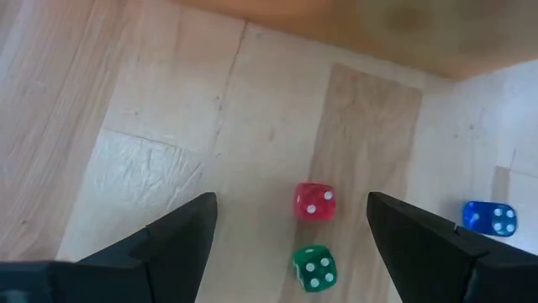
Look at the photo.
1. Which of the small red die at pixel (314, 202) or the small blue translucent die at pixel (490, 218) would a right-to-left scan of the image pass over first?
The small blue translucent die.
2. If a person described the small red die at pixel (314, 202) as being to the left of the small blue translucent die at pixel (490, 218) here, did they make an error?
No.
